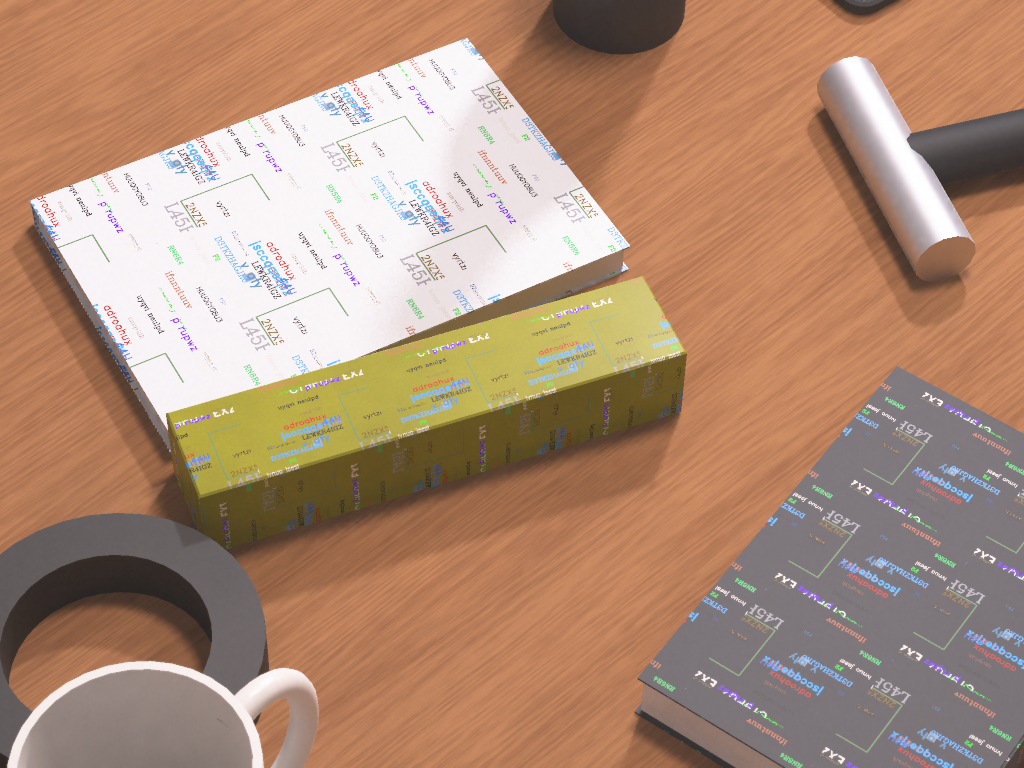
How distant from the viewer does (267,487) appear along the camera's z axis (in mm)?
992

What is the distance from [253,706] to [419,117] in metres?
0.36

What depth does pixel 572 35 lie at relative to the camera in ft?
3.91

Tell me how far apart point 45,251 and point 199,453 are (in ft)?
0.53

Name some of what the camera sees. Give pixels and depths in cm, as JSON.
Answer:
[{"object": "book", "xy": [326, 233], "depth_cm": 109.6}]

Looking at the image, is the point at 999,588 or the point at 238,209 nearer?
the point at 999,588

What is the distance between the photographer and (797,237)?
111.8 cm

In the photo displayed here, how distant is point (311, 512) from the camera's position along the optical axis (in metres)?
1.01

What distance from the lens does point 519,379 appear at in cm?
101.9

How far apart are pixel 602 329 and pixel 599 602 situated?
110mm

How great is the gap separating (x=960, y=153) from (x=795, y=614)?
0.25 meters

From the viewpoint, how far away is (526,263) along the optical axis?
1.09 metres

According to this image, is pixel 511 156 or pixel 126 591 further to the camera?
pixel 511 156

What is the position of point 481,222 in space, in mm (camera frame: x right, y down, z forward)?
(-13, -67, 1101)

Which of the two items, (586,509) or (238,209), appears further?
(238,209)

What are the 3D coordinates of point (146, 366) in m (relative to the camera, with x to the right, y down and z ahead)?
(-0.144, -0.007, 1.049)

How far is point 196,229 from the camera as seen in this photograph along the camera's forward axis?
1.10m

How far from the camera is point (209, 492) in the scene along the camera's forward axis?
98.2 centimetres
